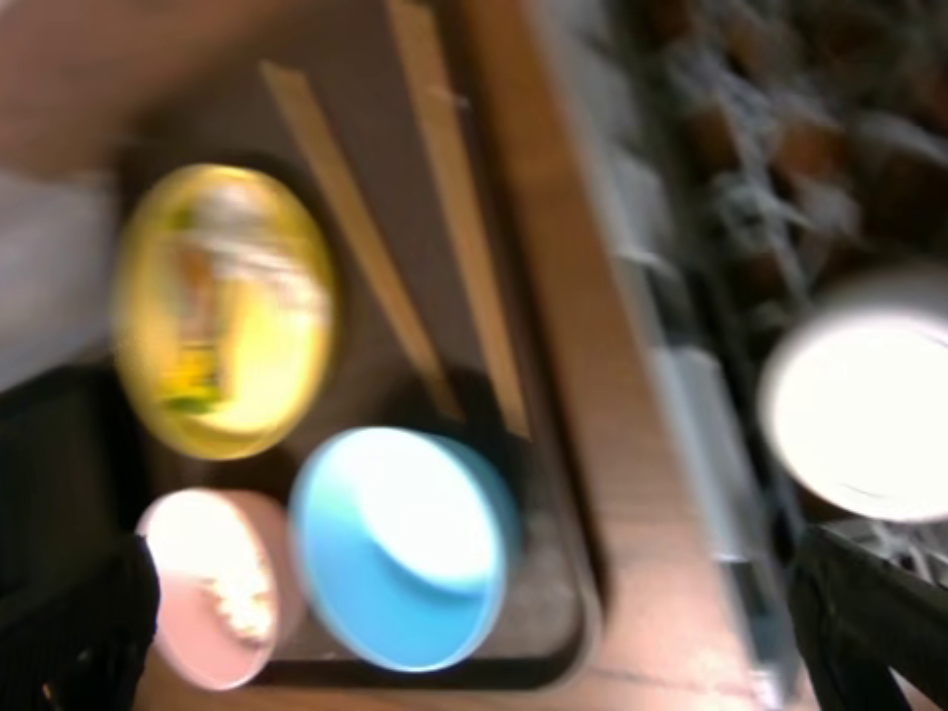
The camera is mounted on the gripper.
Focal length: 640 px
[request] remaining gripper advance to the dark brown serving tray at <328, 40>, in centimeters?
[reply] 33.4
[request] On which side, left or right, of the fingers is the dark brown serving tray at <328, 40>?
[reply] left
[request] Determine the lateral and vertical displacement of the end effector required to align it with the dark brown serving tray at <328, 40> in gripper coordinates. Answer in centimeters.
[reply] left: 7.8, then up: 8.2
